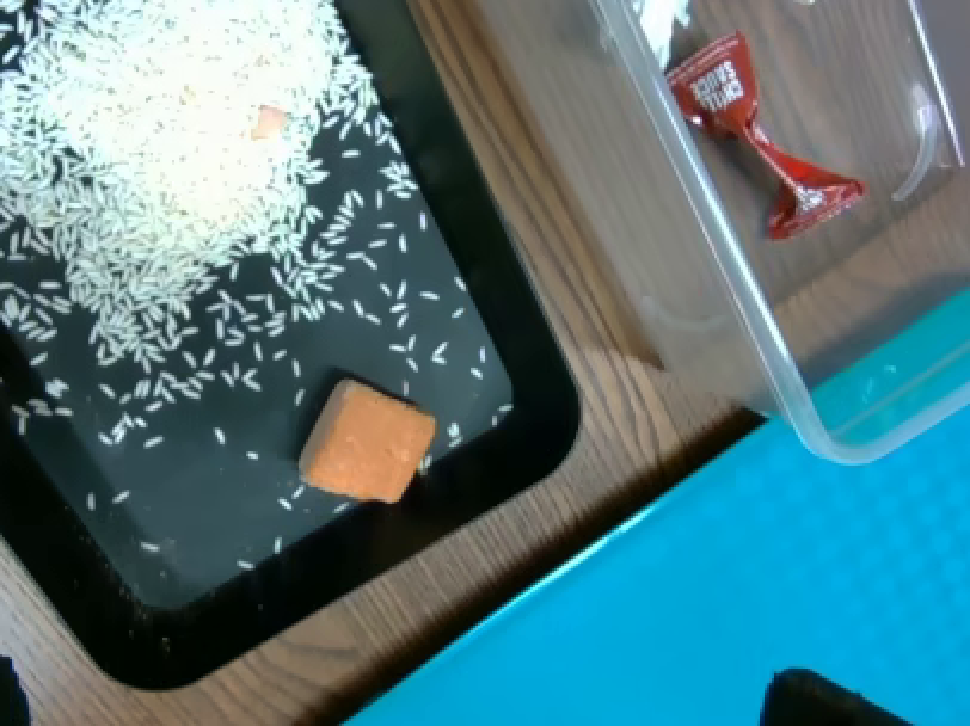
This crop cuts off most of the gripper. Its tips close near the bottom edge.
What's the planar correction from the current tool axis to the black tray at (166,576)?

85 millimeters left, 108 millimeters down.

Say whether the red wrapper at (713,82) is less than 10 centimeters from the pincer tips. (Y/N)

N.

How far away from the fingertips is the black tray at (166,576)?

Approx. 214 millimeters.

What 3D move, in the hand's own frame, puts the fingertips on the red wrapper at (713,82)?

114 millimeters right, 60 millimeters up, 231 millimeters forward.

